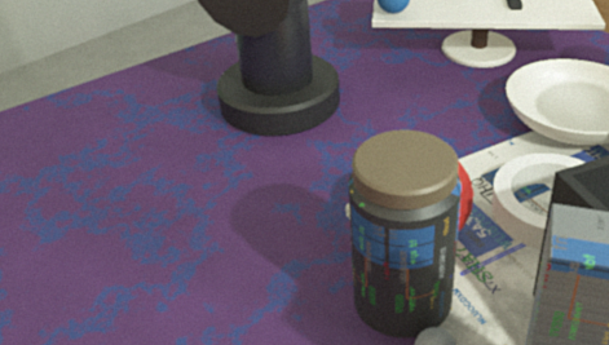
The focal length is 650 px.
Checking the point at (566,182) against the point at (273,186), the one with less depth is the point at (566,182).
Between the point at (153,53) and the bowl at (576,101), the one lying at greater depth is the point at (153,53).
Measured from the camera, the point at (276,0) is 0.586 m away.
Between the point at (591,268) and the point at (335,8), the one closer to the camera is the point at (591,268).
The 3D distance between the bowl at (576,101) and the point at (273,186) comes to 0.345 m.
